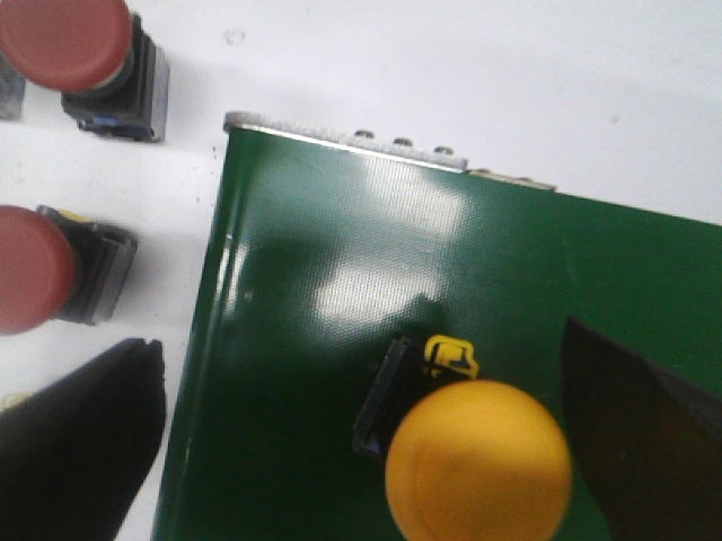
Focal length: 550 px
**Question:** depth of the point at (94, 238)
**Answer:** Roughly 19.9 cm.

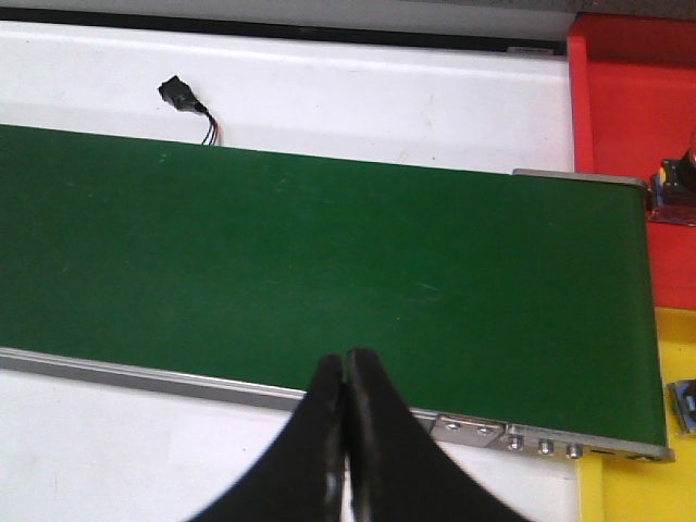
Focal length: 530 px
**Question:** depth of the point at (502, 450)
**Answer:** Roughly 32.5 cm.

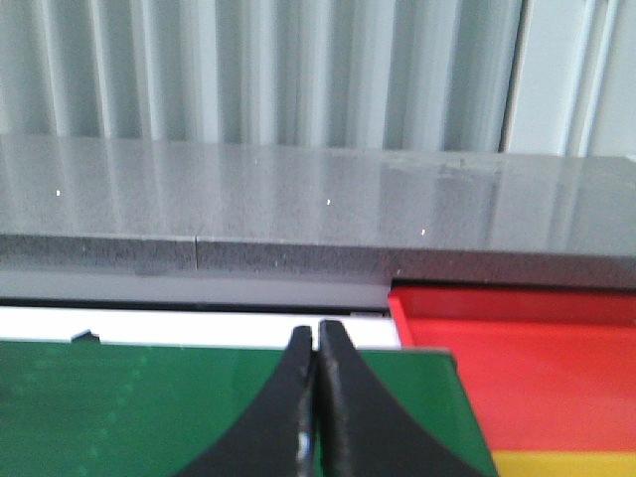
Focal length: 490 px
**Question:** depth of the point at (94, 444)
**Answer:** Roughly 29.3 cm.

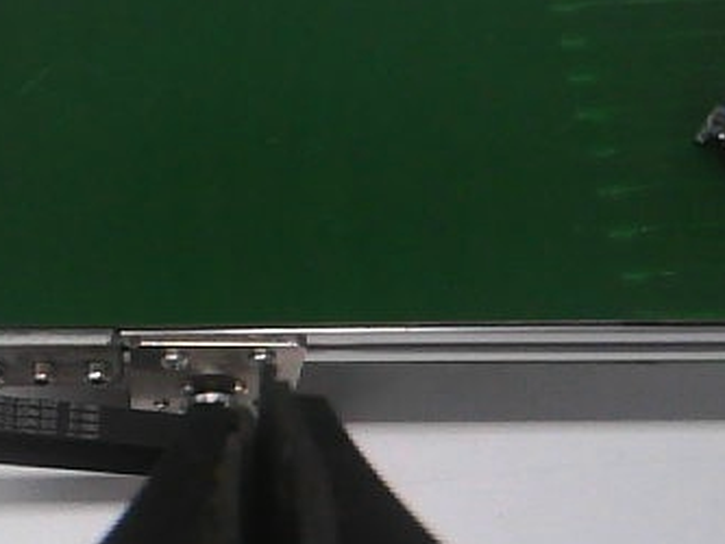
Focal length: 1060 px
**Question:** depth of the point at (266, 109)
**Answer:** Roughly 33.1 cm.

